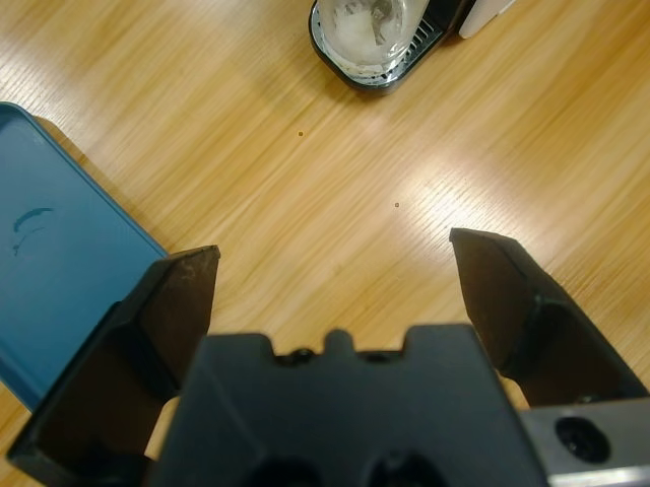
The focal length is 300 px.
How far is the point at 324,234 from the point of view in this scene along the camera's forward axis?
0.249m

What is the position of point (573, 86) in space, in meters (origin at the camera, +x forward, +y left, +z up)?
(0.247, -0.202, 0.148)

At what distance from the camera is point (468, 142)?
9.76 inches

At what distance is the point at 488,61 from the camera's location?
0.807ft

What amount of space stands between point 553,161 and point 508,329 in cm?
23.6

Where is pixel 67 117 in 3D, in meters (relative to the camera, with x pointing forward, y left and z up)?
(0.242, 0.217, 0.120)

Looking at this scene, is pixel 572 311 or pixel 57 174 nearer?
pixel 572 311

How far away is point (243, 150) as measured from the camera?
0.246 metres

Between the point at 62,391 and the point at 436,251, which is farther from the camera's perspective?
the point at 436,251

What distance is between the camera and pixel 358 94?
0.246 metres

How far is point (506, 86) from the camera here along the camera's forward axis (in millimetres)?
247

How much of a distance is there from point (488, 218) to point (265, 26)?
0.240 metres

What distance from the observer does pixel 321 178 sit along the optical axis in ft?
0.812

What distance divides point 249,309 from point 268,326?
0.021 meters

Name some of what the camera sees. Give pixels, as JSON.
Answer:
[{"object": "glass tumbler", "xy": [368, 24]}]

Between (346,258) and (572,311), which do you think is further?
(346,258)

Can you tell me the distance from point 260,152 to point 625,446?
0.256 meters

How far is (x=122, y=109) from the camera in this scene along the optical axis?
24.3 centimetres
